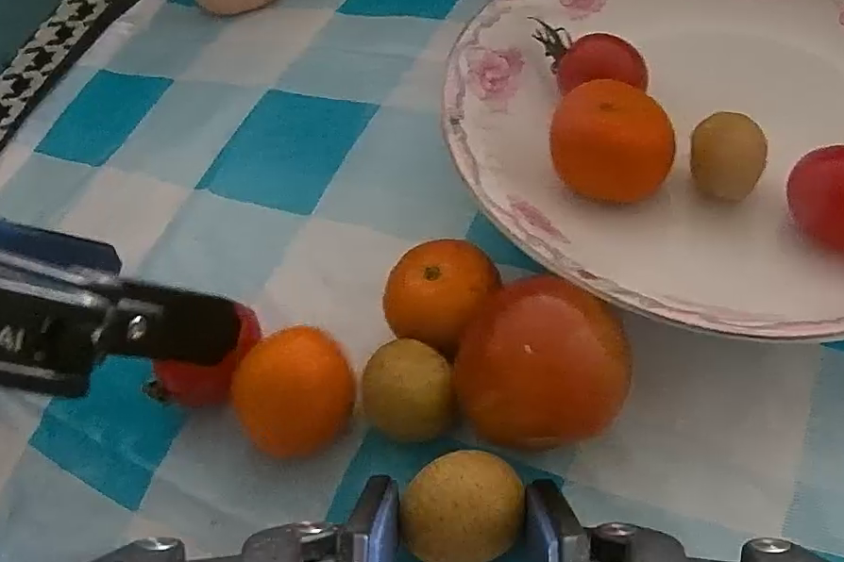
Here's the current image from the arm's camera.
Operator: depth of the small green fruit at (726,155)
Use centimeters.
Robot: The camera is 18 cm from the small green fruit at (726,155).
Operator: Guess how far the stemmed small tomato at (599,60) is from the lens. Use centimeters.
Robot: I'd estimate 21 cm.
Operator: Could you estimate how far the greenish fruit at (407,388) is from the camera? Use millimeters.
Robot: Roughly 172 mm from the viewpoint.
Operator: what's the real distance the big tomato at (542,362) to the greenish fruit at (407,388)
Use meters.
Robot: It's about 0.04 m.
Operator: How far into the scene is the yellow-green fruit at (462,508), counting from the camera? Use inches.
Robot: The depth is 5 in.
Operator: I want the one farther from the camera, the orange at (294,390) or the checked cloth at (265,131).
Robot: I'd go with the checked cloth.
